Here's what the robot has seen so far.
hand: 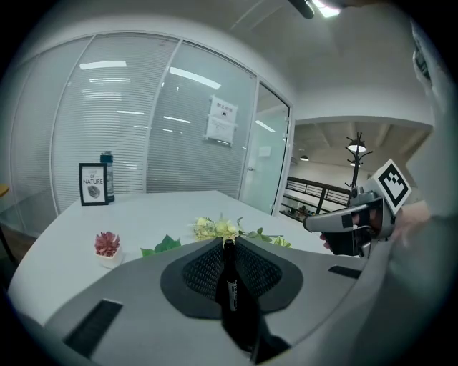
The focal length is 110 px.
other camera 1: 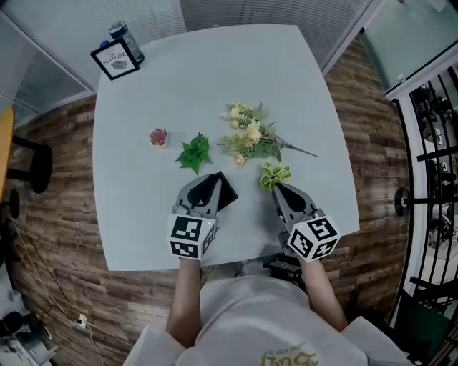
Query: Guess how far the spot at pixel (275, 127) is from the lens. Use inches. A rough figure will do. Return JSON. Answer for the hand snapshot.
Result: {"value_in": 68}
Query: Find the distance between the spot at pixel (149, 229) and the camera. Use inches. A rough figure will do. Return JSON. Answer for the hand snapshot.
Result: {"value_in": 12}
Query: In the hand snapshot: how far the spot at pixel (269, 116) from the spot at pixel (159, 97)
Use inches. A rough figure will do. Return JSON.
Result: {"value_in": 65}
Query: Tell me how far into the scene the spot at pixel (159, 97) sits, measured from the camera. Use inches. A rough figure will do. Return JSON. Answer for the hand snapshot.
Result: {"value_in": 28}
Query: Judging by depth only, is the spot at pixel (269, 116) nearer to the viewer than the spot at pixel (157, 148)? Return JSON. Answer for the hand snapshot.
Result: {"value": false}
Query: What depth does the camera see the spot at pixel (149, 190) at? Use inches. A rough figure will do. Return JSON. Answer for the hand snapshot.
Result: {"value_in": 34}
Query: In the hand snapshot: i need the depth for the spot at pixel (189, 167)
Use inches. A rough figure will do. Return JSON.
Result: {"value_in": 40}
